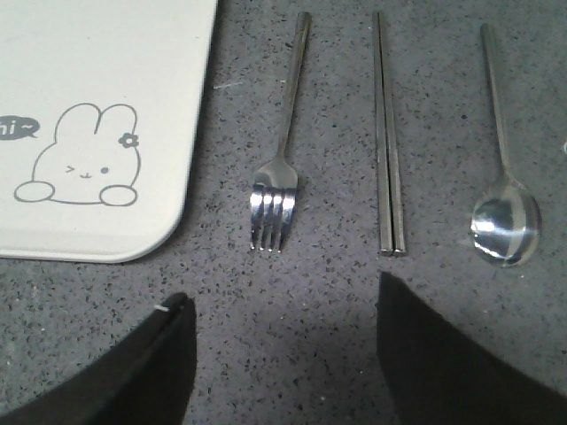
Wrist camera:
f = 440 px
From the gripper's perspective, how far above or below its aim is the fork handle @ (304, 18)?
[A] up by 8.4 cm [B] down by 8.4 cm
Answer: [A] up by 8.4 cm
From the gripper's perspective, how far above or below its aim is the white plate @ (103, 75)?
[A] up by 4.8 cm [B] down by 4.8 cm
Answer: [A] up by 4.8 cm
how much do we shift the wrist sideways to center the fingers on the white plate
[A] right by 12.0 cm [B] left by 12.0 cm
Answer: [B] left by 12.0 cm
Give me the depth of the white plate.
[A] 7.0 cm [B] 28.6 cm [C] 57.9 cm [D] 14.1 cm
Answer: [B] 28.6 cm
What's the horizontal offset of the spoon from the tool tip in this view?
[A] left by 12.1 cm [B] right by 12.1 cm
Answer: [B] right by 12.1 cm
